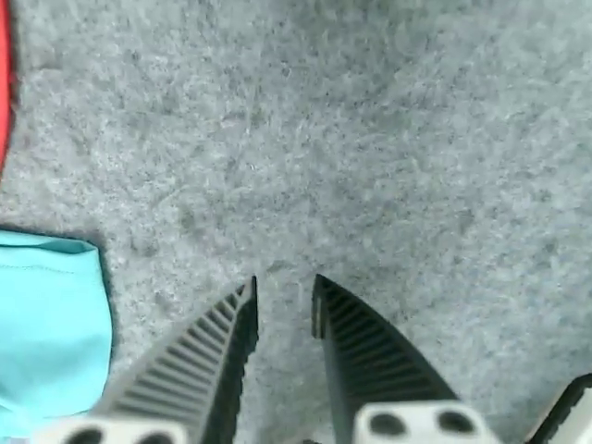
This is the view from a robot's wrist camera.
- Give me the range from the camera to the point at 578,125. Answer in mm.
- around 185mm
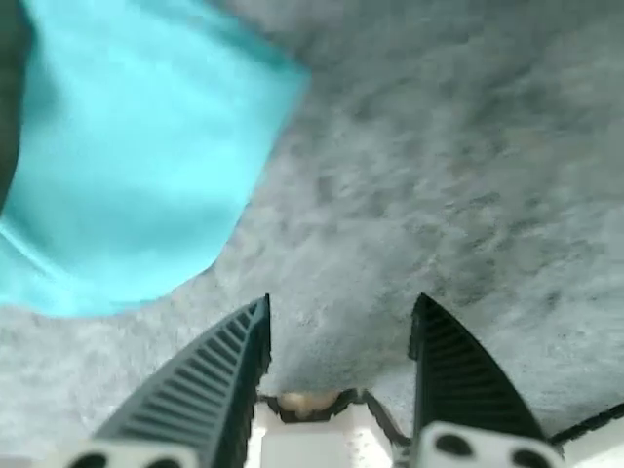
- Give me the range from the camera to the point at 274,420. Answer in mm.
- around 238mm
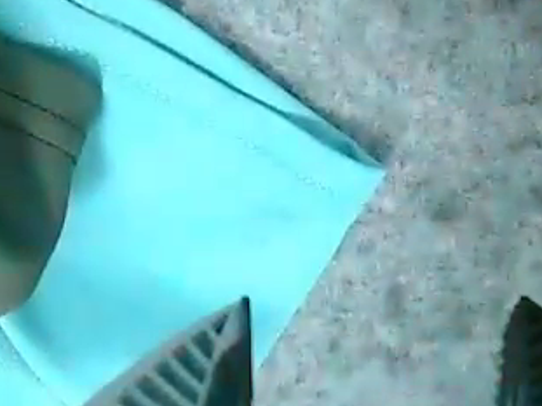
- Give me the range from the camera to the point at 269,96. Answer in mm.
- around 189mm
